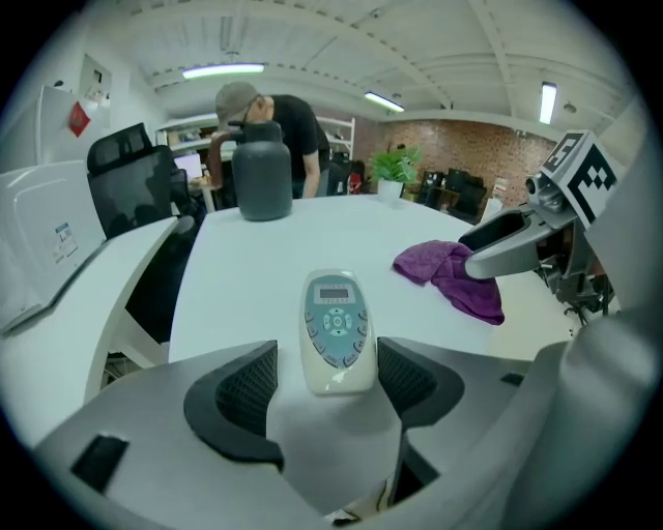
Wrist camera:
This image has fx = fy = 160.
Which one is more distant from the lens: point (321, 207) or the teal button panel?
point (321, 207)

